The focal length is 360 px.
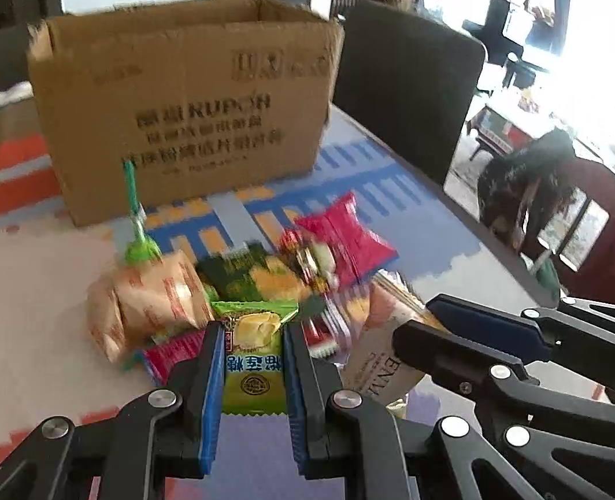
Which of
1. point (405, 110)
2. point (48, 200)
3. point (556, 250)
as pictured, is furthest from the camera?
point (405, 110)

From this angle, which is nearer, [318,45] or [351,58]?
[318,45]

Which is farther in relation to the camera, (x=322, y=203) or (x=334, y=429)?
(x=322, y=203)

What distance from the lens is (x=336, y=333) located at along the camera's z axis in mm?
220

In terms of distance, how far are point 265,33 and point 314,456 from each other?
0.241 metres

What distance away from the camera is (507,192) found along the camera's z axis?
0.520 metres

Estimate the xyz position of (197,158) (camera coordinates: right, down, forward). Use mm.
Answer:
(-85, -72, 262)

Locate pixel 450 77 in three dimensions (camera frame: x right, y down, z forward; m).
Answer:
(0.305, -0.345, 0.625)

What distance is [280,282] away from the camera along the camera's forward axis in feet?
0.710

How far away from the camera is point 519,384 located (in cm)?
9.4

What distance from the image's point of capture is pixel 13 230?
9.17 inches

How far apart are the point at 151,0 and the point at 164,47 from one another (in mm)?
1252

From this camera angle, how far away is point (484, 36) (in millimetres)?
2880

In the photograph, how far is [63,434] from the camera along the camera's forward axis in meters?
0.056

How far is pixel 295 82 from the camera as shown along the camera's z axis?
254mm

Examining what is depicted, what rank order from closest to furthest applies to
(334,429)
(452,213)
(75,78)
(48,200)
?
(334,429)
(75,78)
(48,200)
(452,213)

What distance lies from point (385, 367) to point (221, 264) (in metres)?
0.132

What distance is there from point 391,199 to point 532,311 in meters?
0.222

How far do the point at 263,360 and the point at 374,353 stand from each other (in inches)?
2.20

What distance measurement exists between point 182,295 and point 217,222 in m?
0.104

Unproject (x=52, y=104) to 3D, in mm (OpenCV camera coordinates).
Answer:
(-156, -93, 166)

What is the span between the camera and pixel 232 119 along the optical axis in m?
0.253

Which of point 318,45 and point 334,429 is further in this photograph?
point 318,45
